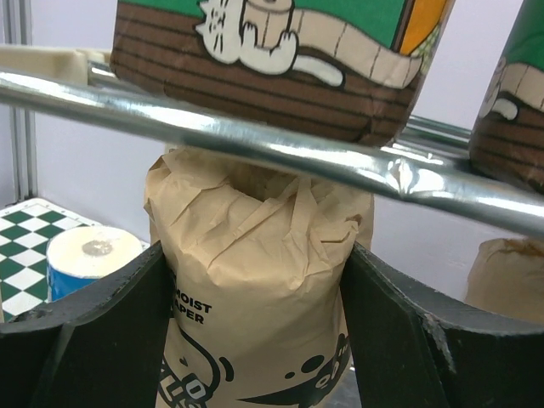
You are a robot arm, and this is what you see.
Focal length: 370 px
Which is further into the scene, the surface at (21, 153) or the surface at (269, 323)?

the surface at (21, 153)

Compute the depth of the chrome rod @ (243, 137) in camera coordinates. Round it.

9cm

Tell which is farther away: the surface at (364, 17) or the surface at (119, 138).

the surface at (119, 138)

